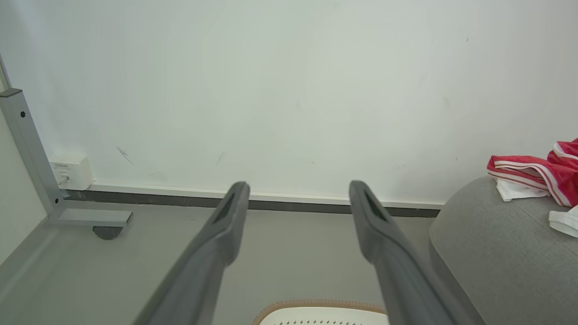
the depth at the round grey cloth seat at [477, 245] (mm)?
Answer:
Approx. 529 mm
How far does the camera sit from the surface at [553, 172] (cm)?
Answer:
Approx. 44.9 cm
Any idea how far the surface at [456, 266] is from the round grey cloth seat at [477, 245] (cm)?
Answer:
Approx. 8.6 cm
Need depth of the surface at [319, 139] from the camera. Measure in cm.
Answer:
Approx. 73.8 cm
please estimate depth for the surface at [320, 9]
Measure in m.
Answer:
Approx. 0.572 m
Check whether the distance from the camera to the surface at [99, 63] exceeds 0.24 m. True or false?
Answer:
True
